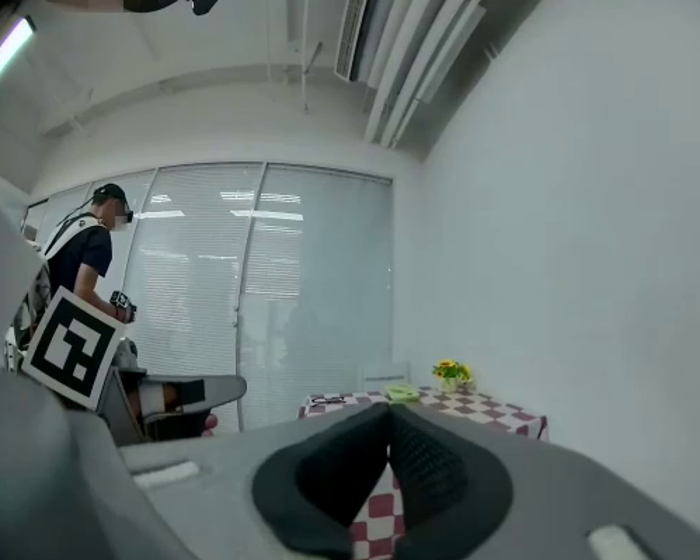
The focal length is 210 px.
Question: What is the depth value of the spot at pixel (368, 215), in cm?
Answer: 165.4 cm.

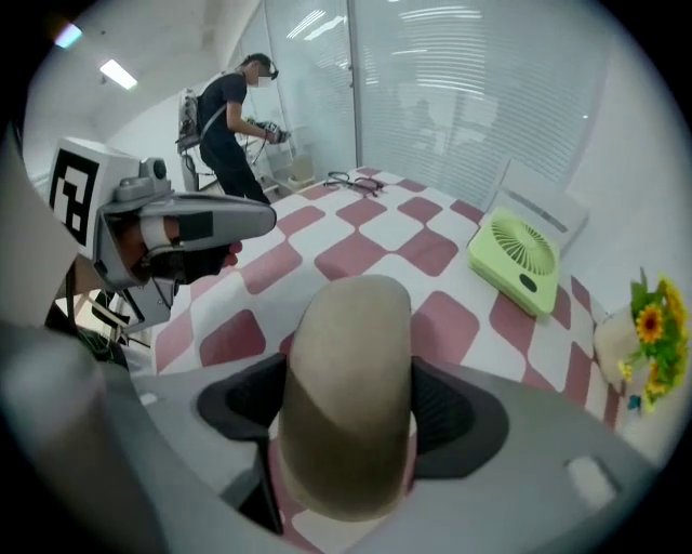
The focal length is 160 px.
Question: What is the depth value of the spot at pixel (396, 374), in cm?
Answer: 7.2 cm.

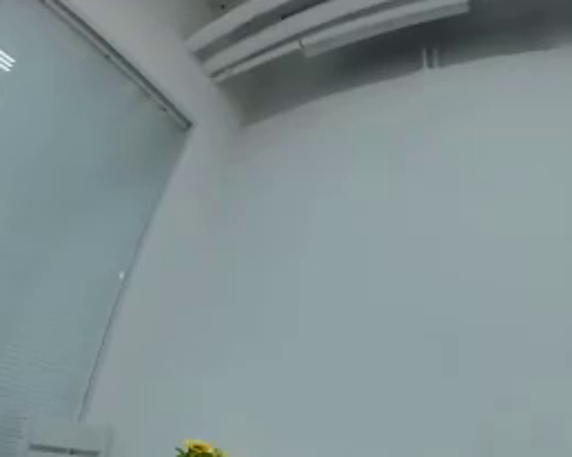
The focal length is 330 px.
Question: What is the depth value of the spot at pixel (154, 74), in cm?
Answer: 159.5 cm.

